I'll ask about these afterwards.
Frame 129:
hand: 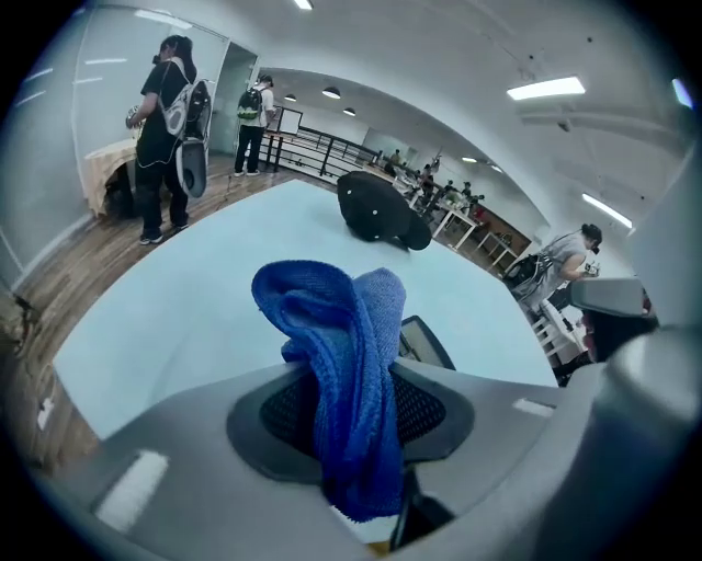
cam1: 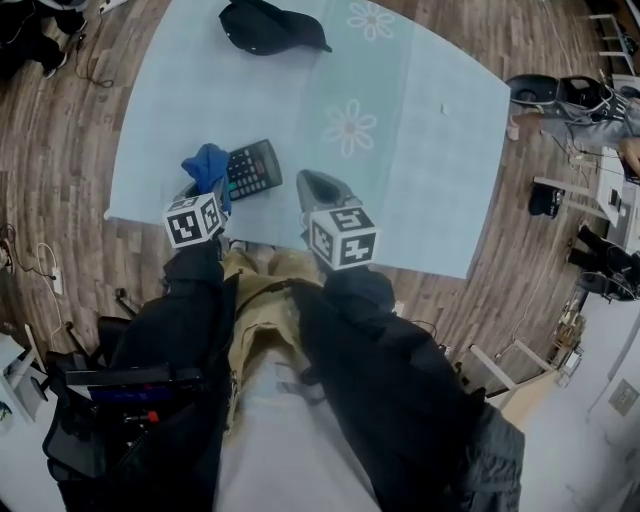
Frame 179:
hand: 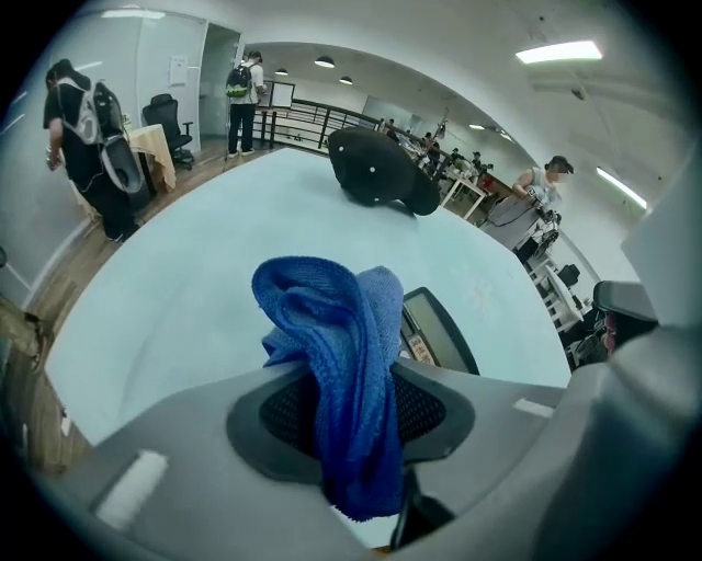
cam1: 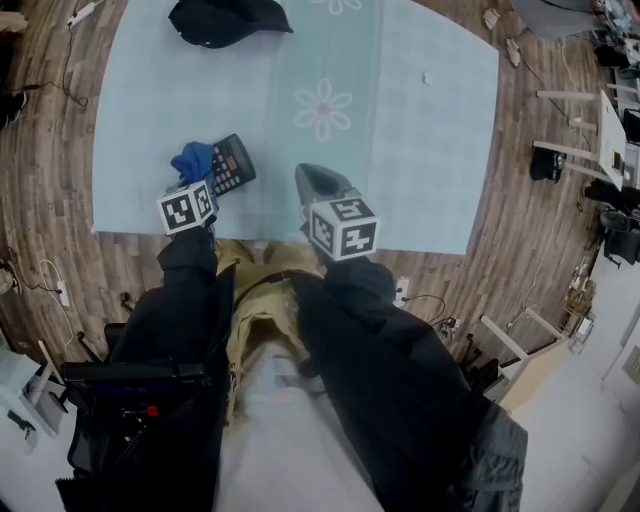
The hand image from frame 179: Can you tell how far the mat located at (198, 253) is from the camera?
~153 mm
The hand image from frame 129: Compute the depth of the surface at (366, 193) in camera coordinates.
~324 mm
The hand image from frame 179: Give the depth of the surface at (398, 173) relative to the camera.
~280 mm
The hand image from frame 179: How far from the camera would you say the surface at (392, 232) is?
~310 mm
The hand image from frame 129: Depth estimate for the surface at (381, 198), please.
~327 mm
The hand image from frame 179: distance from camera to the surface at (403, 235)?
~315 mm
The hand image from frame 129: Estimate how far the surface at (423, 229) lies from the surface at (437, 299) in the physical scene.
~182 mm
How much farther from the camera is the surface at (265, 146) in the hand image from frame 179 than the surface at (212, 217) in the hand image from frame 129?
2181 mm
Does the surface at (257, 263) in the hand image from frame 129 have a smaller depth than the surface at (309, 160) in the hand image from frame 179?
yep
